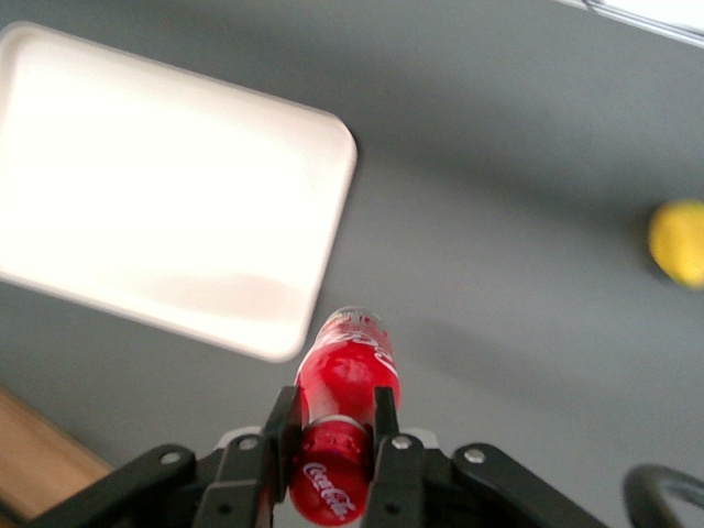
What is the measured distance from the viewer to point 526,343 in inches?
18.50

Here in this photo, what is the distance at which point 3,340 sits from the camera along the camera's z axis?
0.487 metres

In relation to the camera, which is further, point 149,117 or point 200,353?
point 200,353

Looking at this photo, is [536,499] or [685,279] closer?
[536,499]

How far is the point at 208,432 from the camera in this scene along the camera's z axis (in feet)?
1.633

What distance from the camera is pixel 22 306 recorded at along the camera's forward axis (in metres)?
0.479

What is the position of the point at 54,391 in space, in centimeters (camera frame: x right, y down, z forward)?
(-35.7, 14.9, 49.5)

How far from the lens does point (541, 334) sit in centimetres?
46.8

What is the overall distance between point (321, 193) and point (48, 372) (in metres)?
0.384

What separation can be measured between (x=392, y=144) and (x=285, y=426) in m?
0.363

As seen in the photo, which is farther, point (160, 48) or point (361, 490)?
point (160, 48)

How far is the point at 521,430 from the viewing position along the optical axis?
48.6 cm

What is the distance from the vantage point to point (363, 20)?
42.1cm

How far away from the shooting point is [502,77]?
1.398 ft

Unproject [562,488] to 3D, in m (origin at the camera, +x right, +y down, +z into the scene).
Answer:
(0.243, 0.266, 0.497)

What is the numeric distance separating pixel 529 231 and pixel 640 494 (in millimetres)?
259

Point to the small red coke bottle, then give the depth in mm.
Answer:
(343,387), 160 mm
